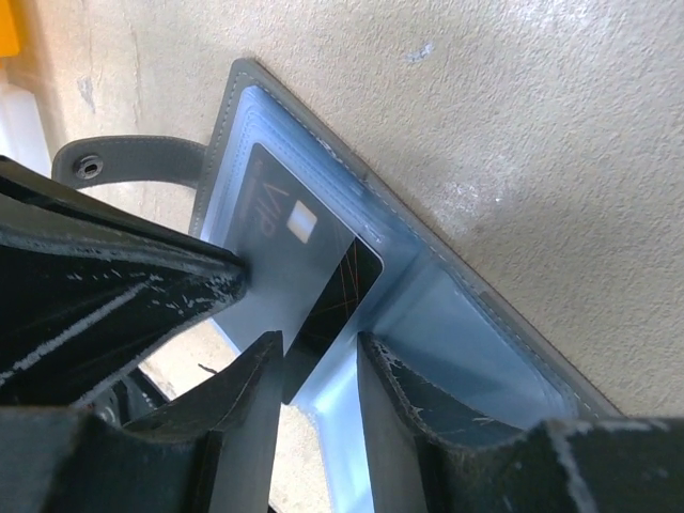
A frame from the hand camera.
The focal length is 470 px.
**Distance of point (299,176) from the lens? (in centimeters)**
About 13.1 cm.

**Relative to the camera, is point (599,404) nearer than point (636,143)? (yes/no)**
No.

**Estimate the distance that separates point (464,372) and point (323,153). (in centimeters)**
About 7.1 cm.

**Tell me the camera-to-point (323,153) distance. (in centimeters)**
About 13.0 cm.

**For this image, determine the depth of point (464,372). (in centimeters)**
About 12.5 cm.

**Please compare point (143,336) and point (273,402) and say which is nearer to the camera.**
Point (273,402).

